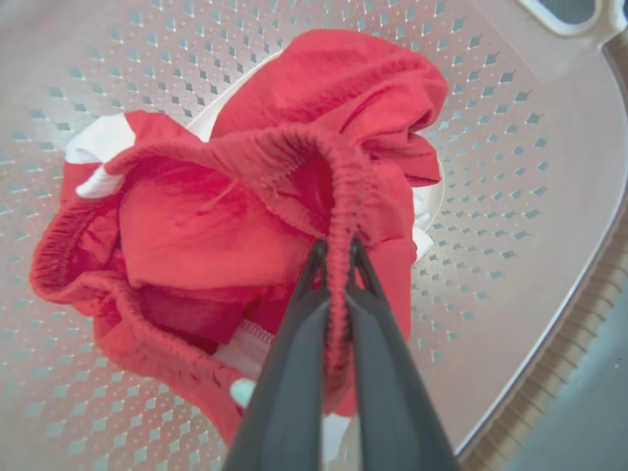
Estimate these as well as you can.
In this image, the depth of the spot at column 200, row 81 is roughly 208 mm.
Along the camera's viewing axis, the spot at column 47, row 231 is 172 mm out.
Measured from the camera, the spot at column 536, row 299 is 122 mm away.
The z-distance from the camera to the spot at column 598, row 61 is 115 mm.
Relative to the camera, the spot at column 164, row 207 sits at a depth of 167 mm.
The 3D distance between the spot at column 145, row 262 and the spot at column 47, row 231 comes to 57 mm.
